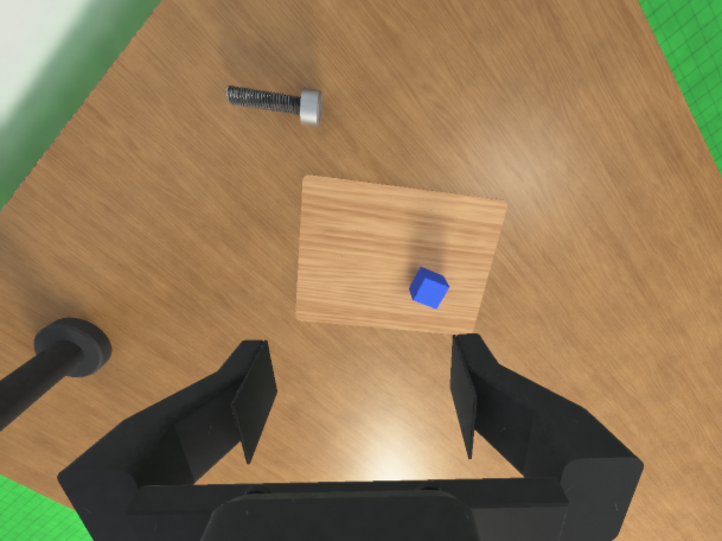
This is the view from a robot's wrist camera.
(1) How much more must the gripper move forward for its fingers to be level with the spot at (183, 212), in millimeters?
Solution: 316 millimeters
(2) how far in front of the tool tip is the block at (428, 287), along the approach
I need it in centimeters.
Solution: 29.2 centimeters
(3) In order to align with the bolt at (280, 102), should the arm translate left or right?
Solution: left
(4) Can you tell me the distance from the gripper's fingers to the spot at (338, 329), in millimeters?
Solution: 387 millimeters
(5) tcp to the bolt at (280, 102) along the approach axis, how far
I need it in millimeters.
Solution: 299 millimeters
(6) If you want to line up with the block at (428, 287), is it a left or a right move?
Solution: right
